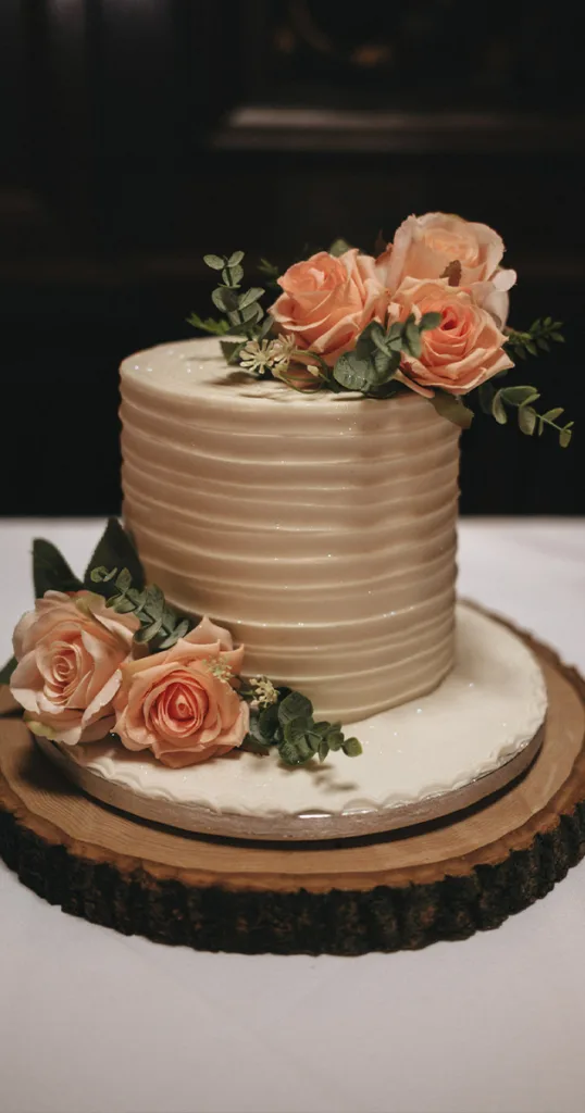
distance from camera to the surface at 285,557 (cm)?
Answer:
76.0cm
distance from camera to the wedding cake located at 298,523 (cm)?
Answer:
75.5cm
distance from camera to the flower arrangement on cake top located at 393,323 (cm)?
Answer:
73.5cm
distance from camera to the peach rose located at 71,664 (cm)?
Answer:
75.2cm
distance from camera to the green foliage located at 295,729 (cm)?
Answer:
75.1cm
distance from camera to the white cake base layer located at 343,787 (cm)?
Answer:
73.7cm
From the viewpoint of this shot, is the surface at 361,934 under 200cm away? (Y/N)
Answer:
Y
